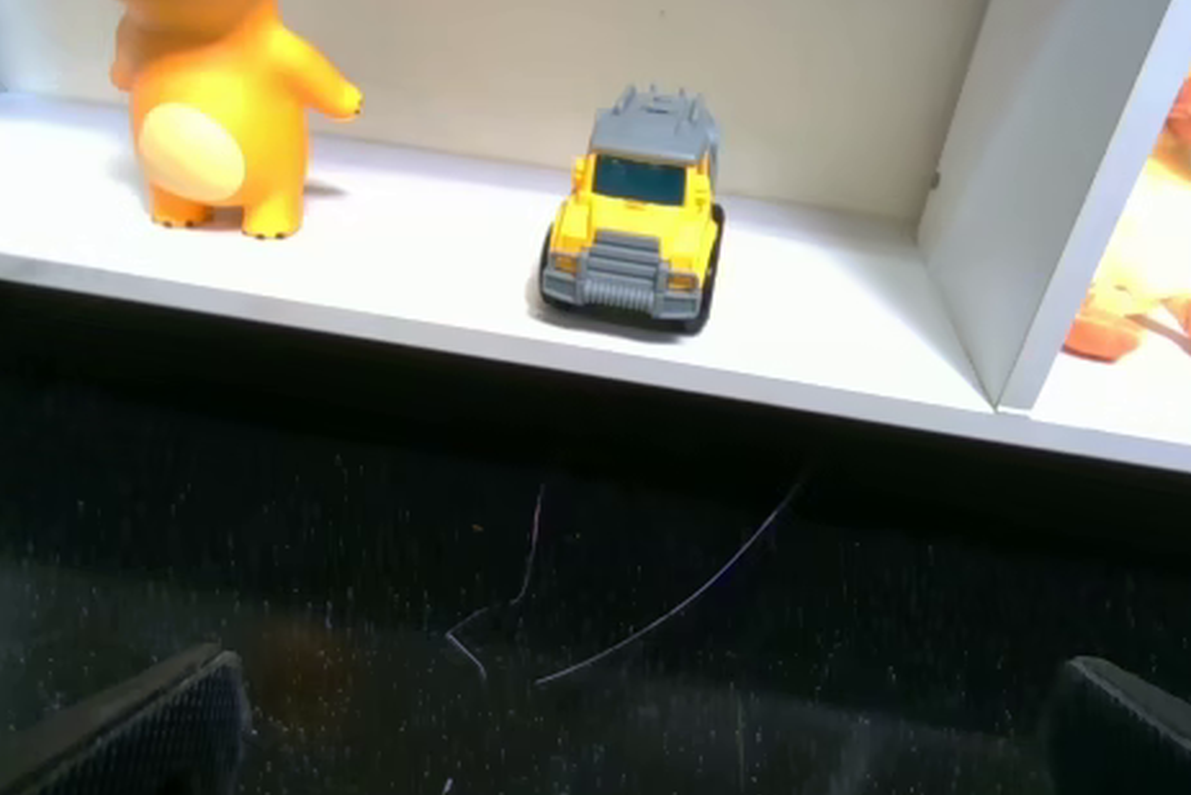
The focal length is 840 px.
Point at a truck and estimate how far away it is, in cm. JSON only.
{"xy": [639, 209], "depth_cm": 28.4}
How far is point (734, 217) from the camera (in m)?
0.42
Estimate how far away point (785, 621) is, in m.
0.32
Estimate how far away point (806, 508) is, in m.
0.38
